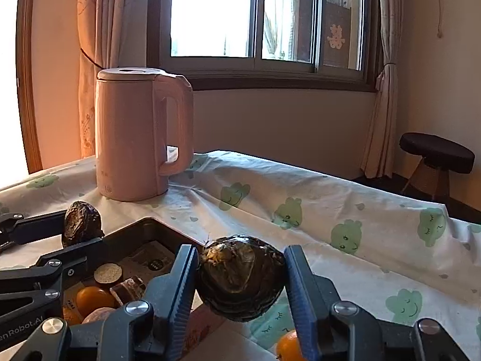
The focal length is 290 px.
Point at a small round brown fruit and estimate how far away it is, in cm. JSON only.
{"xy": [241, 277], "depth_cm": 10.3}
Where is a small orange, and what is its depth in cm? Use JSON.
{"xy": [290, 357], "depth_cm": 20.0}
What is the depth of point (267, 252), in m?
0.111
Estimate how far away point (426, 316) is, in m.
0.243
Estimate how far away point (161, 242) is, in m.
0.352
